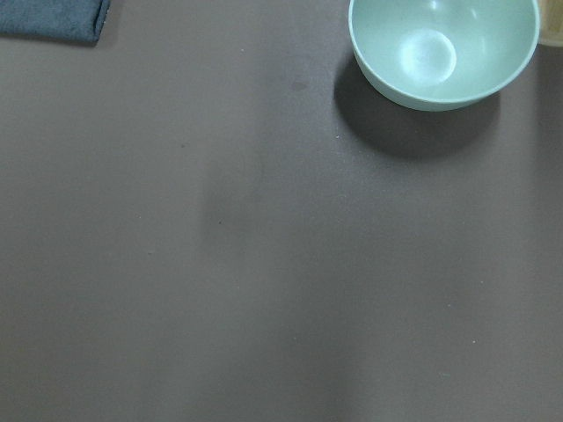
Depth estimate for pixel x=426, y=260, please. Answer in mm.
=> approx. 315 mm
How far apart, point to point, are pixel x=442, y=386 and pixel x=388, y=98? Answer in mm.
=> approx. 219 mm
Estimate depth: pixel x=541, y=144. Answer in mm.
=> approx. 325 mm
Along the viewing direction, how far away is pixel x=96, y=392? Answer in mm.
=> approx. 319 mm
